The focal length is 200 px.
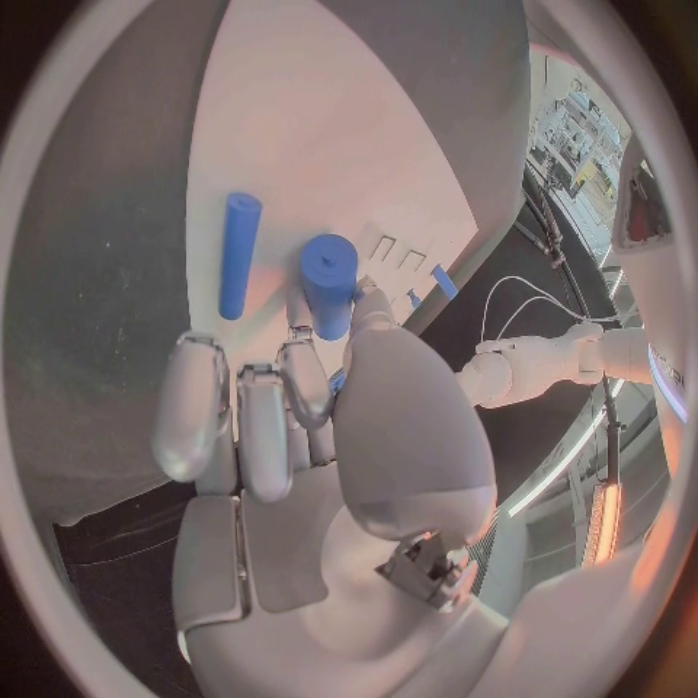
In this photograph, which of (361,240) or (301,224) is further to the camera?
(361,240)

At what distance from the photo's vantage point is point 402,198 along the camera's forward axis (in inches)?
4.89

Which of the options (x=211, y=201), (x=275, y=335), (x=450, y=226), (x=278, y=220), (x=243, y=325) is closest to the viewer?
(x=211, y=201)

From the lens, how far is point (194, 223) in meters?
0.06

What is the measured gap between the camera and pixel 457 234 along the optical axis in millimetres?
235

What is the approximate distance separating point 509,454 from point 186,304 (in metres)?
1.43

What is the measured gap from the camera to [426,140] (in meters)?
0.09

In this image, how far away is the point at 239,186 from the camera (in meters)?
0.06

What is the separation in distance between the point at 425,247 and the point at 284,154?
0.609ft

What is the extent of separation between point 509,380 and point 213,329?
45.5 centimetres

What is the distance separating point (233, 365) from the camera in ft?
0.48

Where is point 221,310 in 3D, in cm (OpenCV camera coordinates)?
(-6.1, -1.5, 8.7)

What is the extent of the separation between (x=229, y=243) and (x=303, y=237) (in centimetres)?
4.6

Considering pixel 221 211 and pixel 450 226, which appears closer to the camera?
pixel 221 211

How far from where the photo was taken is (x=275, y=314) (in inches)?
5.36

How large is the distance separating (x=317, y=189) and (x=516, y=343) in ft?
1.47

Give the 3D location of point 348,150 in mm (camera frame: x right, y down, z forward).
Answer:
(3, -78, 78)

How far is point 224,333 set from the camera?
116 millimetres

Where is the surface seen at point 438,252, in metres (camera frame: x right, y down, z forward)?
(0.130, -0.104, 0.235)

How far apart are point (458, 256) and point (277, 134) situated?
362mm

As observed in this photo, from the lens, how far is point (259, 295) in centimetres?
11.3

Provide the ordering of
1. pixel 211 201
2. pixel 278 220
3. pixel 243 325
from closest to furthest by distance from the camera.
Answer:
1. pixel 211 201
2. pixel 278 220
3. pixel 243 325

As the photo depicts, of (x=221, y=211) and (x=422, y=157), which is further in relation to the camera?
(x=422, y=157)
